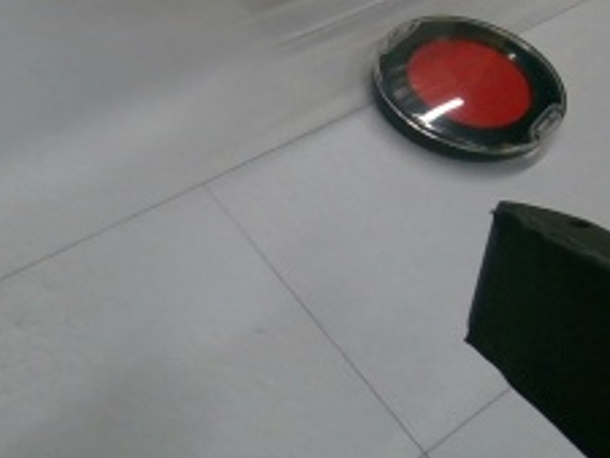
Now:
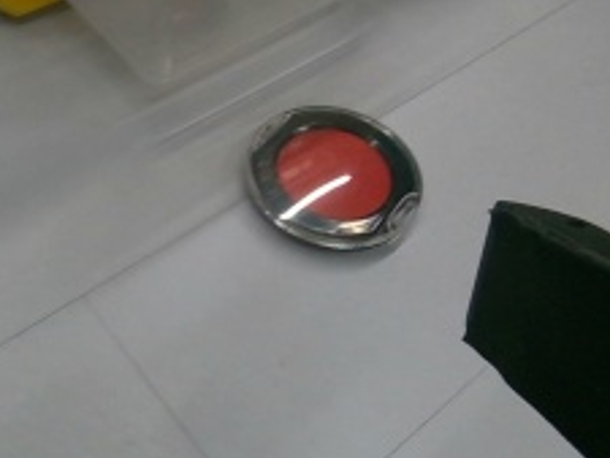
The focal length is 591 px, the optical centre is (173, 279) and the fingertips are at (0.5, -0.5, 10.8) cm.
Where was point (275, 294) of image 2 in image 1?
[408, 196]
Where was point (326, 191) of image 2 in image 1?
[461, 99]
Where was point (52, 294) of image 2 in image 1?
[170, 179]
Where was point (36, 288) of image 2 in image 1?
[153, 173]
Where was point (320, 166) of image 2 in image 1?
[454, 75]
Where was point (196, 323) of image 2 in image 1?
[326, 218]
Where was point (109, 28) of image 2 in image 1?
out of view
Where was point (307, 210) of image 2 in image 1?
[442, 116]
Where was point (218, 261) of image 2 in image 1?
[347, 159]
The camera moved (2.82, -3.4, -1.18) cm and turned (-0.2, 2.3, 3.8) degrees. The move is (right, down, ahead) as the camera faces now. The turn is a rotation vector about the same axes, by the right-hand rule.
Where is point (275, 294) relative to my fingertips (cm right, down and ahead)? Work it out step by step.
Match in image 1: (408, 196)
Lens distortion: small
With the camera's turn undone = (408, 196) rotated by (0.2, -2.3, -3.8) degrees = (375, 181)
Disparity in y = 181 - 294 = -113 px
Pixels from centre = 181 - 279 = -98 px
Depth = (focal length * move down - pixels from centre * move ahead) / disparity = (591 * (-3.4) - (-98) * (-1.18)) / (-113) = (-2009.4 - 115.64) / (-113) = -2125.04 / (-113) = 18.8 cm
Right of the camera = (x - centre x) * depth / focal length = (275 - 173) * 18.8 / 591 = 3.2 cm
Down from the camera = (y - centre y) * depth / focal length = (294 - 279) * 18.8 / 591 = 0.5 cm
Offset = (right, down, depth) - fingertips = (3.2, 0.5, 18.8) - (0.5, -0.5, 10.8) = (2.7, 1.0, 8.0) cm
Between the fingers? no
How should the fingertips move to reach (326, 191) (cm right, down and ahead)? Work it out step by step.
Match in image 1: (461, 99)
Lens distortion: small
With the camera's turn undone = (461, 99) rotated by (0.2, -2.3, -3.8) degrees = (420, 82)
Disparity in y = 82 - 191 = -109 px
Pixels from centre = 82 - 279 = -197 px
Depth = (focal length * move down - pixels from centre * move ahead) / disparity = (591 * (-3.4) - (-197) * (-1.18)) / (-109) = (-2009.4 - 232.46) / (-109) = -2241.86 / (-109) = 20.6 cm
Right of the camera = (x - centre x) * depth / focal length = (326 - 173) * 20.6 / 591 = 5.3 cm
Down from the camera = (y - centre y) * depth / focal length = (191 - 279) * 20.6 / 591 = -3.1 cm
Offset = (right, down, depth) - fingertips = (5.3, -3.1, 20.6) - (0.5, -0.5, 10.8) = (4.8, -2.6, 9.8) cm
Between the fingers? no
